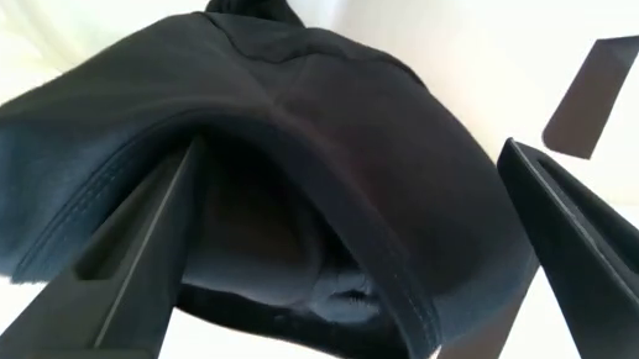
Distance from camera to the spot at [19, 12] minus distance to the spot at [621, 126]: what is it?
Around -11.7 cm, I think.

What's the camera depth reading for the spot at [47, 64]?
I'd say 38.4 cm.

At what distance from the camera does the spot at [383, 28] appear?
The depth is 37.3 cm.

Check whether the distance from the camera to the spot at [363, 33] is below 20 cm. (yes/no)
No

